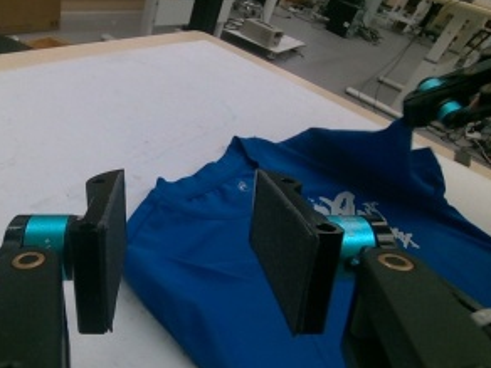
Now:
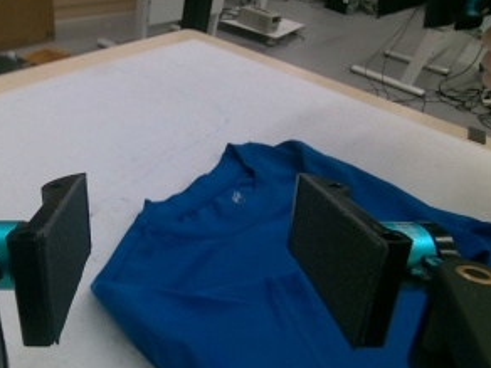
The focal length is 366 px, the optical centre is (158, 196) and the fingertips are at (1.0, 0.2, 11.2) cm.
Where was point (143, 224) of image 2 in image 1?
[156, 199]
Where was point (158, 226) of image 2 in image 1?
[169, 202]
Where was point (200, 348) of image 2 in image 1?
[207, 312]
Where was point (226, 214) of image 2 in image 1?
[231, 199]
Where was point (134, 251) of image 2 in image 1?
[146, 222]
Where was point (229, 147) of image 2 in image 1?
[235, 139]
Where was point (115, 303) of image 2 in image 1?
[129, 263]
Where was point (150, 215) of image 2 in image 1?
[162, 192]
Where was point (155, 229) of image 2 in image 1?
[166, 205]
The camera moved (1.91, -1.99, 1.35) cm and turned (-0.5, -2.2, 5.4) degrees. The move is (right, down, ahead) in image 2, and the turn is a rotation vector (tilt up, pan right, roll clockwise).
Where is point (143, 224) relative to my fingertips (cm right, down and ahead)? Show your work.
Match in image 1: (156, 199)
Lens distortion: small
Without the rotation = (156, 199) rotated by (0.5, 2.2, -5.4) degrees = (170, 195)
Shift in y = 195 - 224 = -29 px
Pixels from centre = 195 - 196 = -1 px
Depth = (focal length * move down - pixels from centre * move ahead) / shift = (366 * (-1.99) - (-1) * 1.35) / (-29) = (-728.34 - (-1.35)) / (-29) = -726.99 / (-29) = 25.1 cm
Right of the camera = (x - centre x) * depth / focal length = (143 - 158) * 25.1 / 366 = -1.0 cm
Down from the camera = (y - centre y) * depth / focal length = (224 - 196) * 25.1 / 366 = 1.9 cm
Offset = (right, down, depth) - fingertips = (-1.0, 1.9, 25.1) - (1.0, 0.2, 11.2) = (-2.0, 1.7, 13.9) cm
Is that point where the fingertips would close? no
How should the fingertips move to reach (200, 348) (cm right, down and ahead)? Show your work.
Match in image 1: (207, 312)
Lens distortion: small
Without the rotation = (207, 312) rotated by (0.5, 2.2, -5.4) degrees = (232, 303)
Shift in y = 303 - 348 = -45 px
Pixels from centre = 303 - 196 = 107 px
Depth = (focal length * move down - pixels from centre * move ahead) / shift = (366 * (-1.99) - 107 * 1.35) / (-45) = (-728.34 - 144.45) / (-45) = -872.79 / (-45) = 19.4 cm
Right of the camera = (x - centre x) * depth / focal length = (200 - 158) * 19.4 / 366 = 2.2 cm
Down from the camera = (y - centre y) * depth / focal length = (348 - 196) * 19.4 / 366 = 8.1 cm
Offset = (right, down, depth) - fingertips = (2.2, 8.1, 19.4) - (1.0, 0.2, 11.2) = (1.2, 7.9, 8.2) cm
Is that point where the fingertips would close? no
